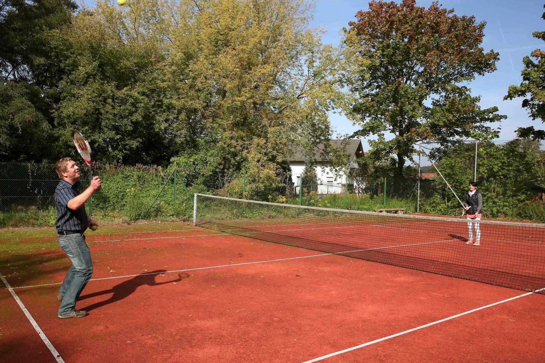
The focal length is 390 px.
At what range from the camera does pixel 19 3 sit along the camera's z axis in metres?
17.8

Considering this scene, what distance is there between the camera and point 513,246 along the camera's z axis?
12.3m

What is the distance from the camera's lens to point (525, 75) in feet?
61.8

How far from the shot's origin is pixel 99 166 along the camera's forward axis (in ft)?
54.7

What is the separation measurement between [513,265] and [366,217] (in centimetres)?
1159

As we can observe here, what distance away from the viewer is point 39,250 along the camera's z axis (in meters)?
9.90

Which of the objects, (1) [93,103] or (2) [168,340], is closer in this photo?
(2) [168,340]

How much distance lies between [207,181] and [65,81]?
8294 millimetres

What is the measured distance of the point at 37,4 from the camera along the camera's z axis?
1872 centimetres

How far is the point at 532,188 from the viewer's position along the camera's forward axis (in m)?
19.2

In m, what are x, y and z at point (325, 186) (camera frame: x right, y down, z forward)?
(3.17, 0.27, 23.56)

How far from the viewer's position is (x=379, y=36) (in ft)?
85.6

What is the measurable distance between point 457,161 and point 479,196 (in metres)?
10.8

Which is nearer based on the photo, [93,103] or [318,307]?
[318,307]

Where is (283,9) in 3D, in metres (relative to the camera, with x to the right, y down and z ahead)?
(0.59, -9.45, 21.69)

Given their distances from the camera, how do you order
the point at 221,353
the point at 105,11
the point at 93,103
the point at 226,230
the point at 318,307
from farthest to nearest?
1. the point at 105,11
2. the point at 93,103
3. the point at 226,230
4. the point at 318,307
5. the point at 221,353

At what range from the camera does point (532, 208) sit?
62.2 feet

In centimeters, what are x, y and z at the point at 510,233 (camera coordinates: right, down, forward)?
(954, 209, 1580)

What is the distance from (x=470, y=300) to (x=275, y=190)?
15763 mm

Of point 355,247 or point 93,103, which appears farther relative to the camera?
point 93,103

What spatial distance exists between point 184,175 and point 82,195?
1472 centimetres

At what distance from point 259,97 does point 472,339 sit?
56.3 feet

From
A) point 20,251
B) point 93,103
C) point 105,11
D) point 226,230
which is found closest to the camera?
point 20,251
